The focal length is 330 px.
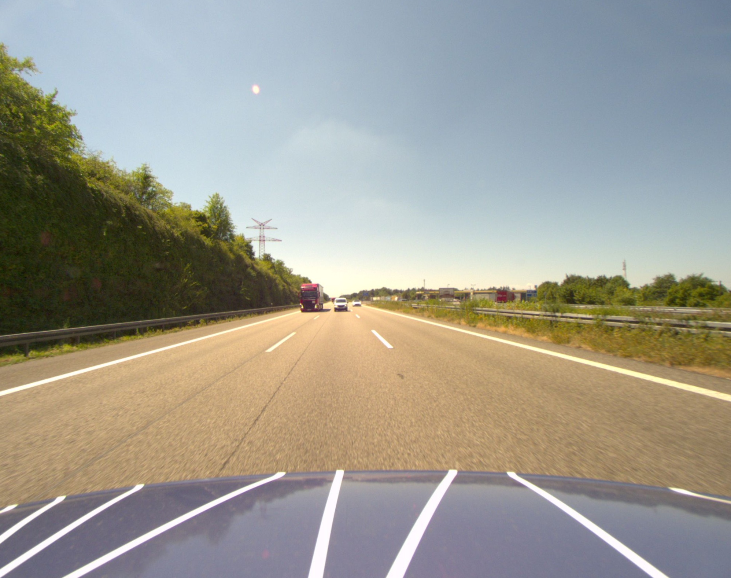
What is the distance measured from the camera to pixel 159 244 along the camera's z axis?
920 inches

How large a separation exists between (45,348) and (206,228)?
25.8 m

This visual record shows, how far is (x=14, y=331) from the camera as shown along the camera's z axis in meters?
10.9

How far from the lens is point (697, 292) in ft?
152

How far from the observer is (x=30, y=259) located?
42.7ft

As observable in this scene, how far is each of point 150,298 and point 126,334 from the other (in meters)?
4.87

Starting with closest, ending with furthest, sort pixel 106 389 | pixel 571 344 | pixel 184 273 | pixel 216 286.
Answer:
1. pixel 106 389
2. pixel 571 344
3. pixel 184 273
4. pixel 216 286

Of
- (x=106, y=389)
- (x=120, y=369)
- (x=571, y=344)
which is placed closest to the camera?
(x=106, y=389)

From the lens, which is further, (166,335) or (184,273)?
(184,273)

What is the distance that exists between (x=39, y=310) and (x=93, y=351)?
4.19 metres

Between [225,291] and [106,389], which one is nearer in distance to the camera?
[106,389]

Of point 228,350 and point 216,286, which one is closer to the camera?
point 228,350

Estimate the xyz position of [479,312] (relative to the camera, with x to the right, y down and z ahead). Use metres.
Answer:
(6.50, 1.41, 19.98)

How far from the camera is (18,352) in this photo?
1060 cm

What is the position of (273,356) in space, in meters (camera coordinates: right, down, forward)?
(-2.81, 2.04, 9.74)

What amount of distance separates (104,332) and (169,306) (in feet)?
34.9

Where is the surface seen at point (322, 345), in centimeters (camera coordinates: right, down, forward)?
(-161, 206, 1185)

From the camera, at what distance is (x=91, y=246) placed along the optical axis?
1677 cm

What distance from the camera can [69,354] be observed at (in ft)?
33.8

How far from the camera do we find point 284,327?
20.2 metres

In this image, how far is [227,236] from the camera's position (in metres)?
46.7

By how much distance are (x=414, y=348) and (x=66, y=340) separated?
11.9m

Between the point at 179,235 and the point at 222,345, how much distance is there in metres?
18.8
